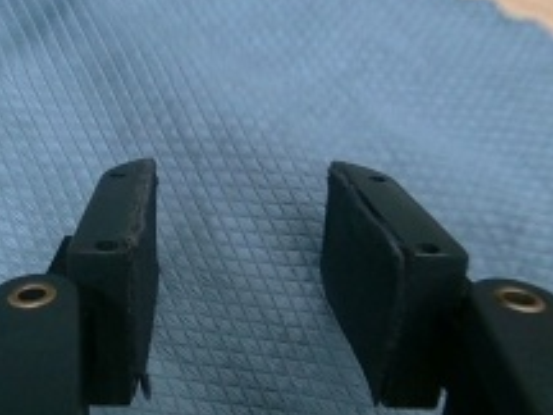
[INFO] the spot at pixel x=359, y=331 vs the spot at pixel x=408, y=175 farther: the spot at pixel x=408, y=175
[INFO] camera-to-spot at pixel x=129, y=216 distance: 3 in
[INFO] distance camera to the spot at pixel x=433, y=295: 3 in
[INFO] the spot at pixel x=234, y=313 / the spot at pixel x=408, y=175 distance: 2 in
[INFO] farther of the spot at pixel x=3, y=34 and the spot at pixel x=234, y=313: the spot at pixel x=3, y=34
